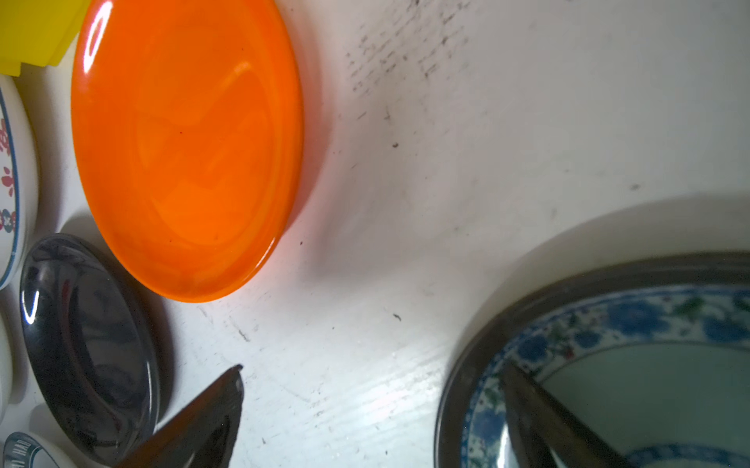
Before approaching the round glossy orange plate located at (186, 100), the arm must first move 94 millimeters left and 83 millimeters up.
To center on the blue-patterned plate located at (631, 338), the arm must translate right.
The end-effector-frame vertical offset from the gripper line to the blue-patterned plate located at (631, 338) comes out to 23 millimeters up.
Projected onto the approach axis, the distance from the fingertips to the round glossy orange plate located at (186, 100) comes to 87 millimeters.
